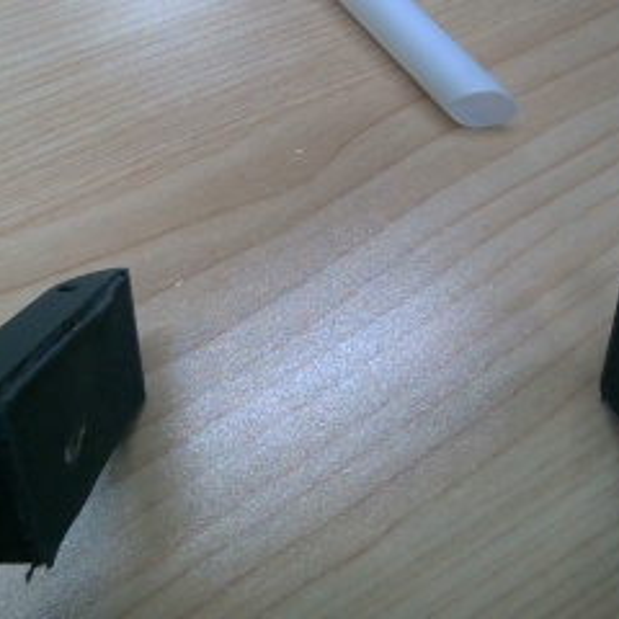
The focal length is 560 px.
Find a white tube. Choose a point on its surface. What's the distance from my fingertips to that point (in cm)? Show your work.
Where the fingertips would meet: pixel (387, 319), depth ≈ 11.2 cm
White tube: pixel (442, 68), depth ≈ 12.3 cm
Forward = object depth − fingertip depth = 12.3 − 11.2 = 1.1 cm
Right of the fingertips ≈ 1.3 cm
Down from the fingertips ≈ -5.5 cm
Straight-line distance = √(forward² + right² + down²) = √(1.1² + 1.3² + (-5.5)²) = 5.8 cm
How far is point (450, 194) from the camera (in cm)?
11.9
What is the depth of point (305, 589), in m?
0.088
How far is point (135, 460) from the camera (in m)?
0.096
